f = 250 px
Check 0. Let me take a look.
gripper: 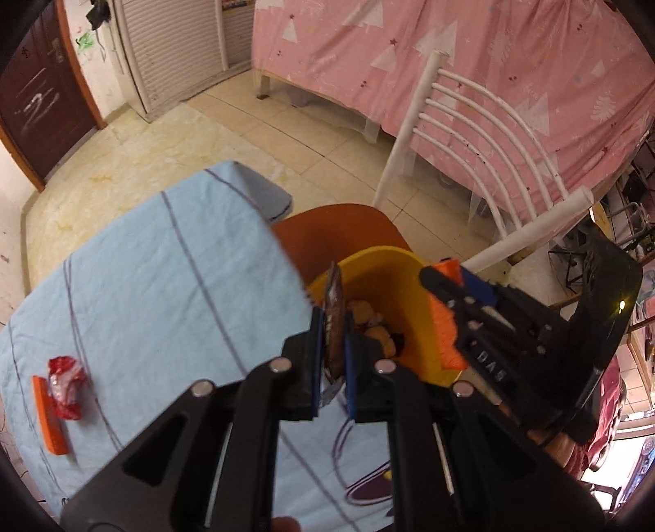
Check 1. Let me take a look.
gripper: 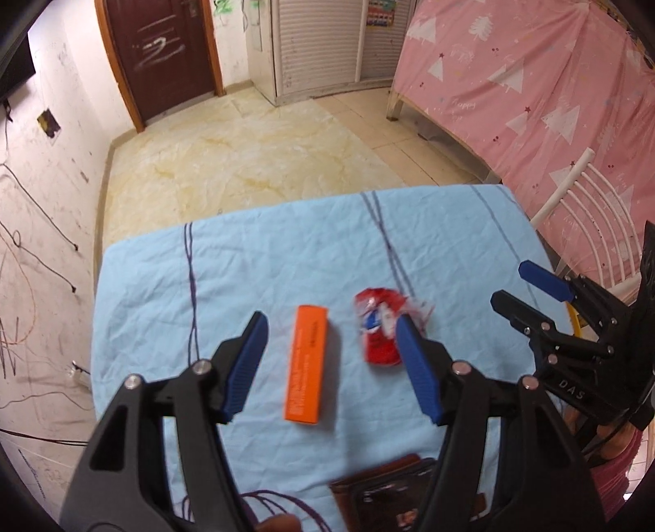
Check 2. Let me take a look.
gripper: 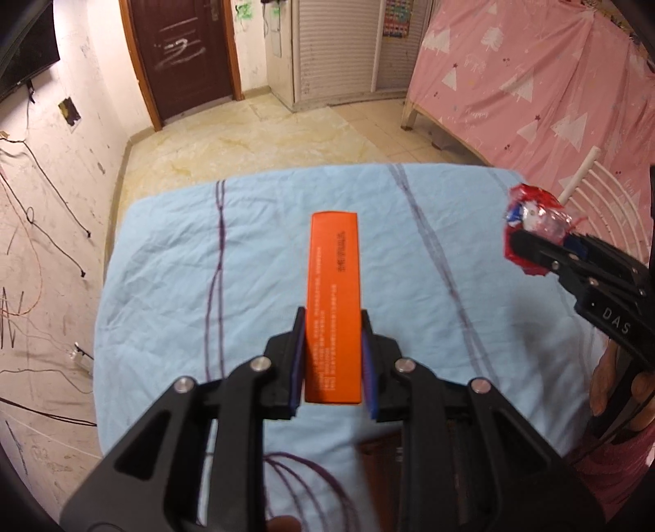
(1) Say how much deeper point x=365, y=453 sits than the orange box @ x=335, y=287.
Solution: 22 mm
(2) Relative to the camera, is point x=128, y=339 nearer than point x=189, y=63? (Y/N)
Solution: Y
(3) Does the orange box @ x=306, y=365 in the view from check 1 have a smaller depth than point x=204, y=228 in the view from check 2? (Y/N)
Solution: Y
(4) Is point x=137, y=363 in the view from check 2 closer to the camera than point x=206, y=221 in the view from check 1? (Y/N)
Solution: Y
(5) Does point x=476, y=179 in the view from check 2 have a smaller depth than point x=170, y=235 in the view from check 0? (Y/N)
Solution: N
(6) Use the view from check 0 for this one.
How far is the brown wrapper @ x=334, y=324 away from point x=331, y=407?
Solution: 101 mm
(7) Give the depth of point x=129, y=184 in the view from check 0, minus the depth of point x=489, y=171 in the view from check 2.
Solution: 788 mm
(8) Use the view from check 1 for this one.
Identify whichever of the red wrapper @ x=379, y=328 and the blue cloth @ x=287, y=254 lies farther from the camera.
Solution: the blue cloth
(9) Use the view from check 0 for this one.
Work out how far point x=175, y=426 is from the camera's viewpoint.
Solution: 49 mm
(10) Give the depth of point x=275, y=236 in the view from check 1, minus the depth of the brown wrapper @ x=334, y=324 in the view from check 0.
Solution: 141 mm
